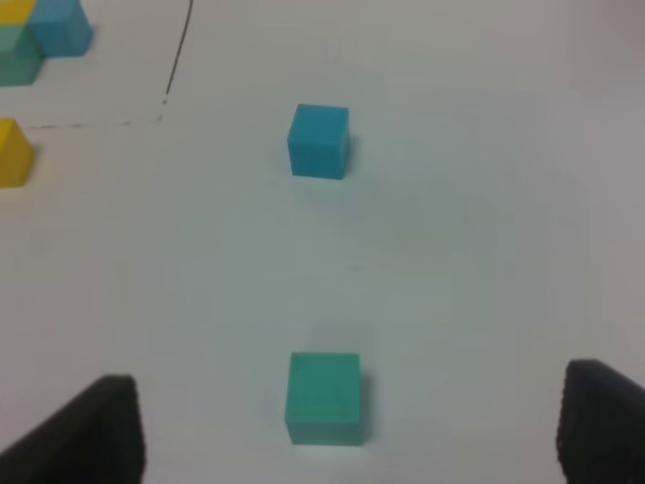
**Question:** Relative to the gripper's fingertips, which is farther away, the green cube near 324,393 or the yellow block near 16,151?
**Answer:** the yellow block

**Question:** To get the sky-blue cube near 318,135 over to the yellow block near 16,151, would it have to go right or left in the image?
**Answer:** left

